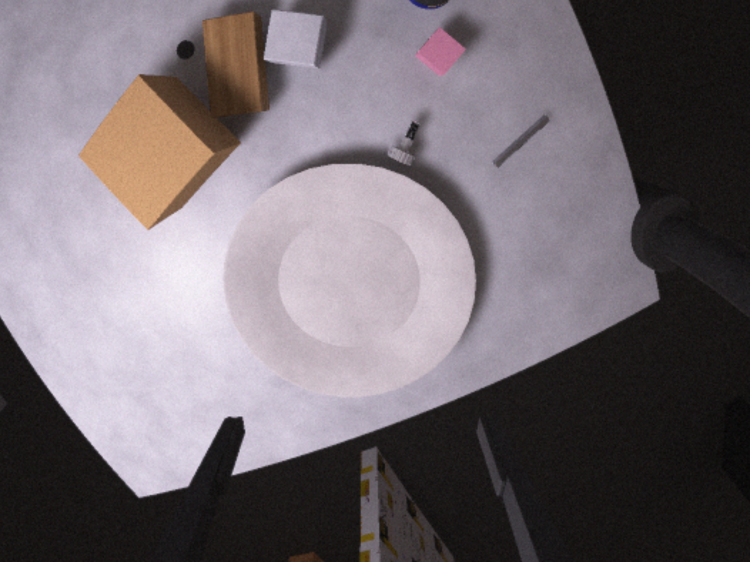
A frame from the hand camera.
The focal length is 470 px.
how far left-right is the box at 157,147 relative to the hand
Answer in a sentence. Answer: The side-to-side move that centers the gripper on the box at 157,147 is 16.4 cm to the left.
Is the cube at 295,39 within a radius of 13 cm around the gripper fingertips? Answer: Nope.
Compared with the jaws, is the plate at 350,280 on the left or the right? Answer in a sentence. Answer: With the gripper as reference, the plate sits to the left.
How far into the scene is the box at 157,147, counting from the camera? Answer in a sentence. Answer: The z-distance from the camera to the box at 157,147 is 34.4 cm.
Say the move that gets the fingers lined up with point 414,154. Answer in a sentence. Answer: For a straight-on approach to point 414,154, shift the end effector 5.0 cm to the right and 4.9 cm up.
